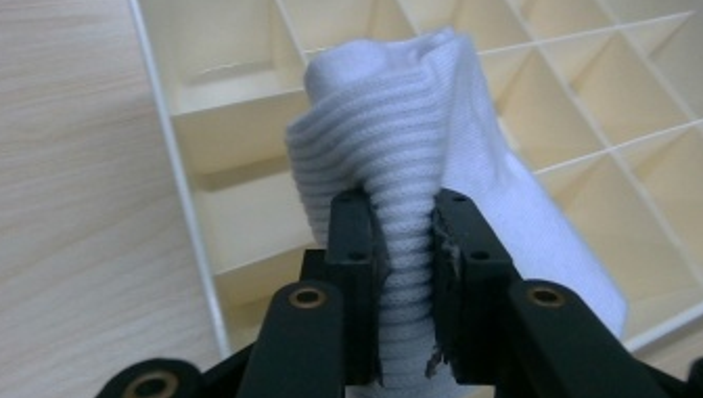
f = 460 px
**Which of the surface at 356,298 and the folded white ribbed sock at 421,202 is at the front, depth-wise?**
surface at 356,298

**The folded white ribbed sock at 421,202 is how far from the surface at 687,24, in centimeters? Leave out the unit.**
26.1

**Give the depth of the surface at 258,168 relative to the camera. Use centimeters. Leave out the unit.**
22.2

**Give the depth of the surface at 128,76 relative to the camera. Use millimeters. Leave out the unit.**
230

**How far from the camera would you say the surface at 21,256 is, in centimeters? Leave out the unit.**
18.6

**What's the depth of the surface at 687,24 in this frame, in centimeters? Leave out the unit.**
25.5

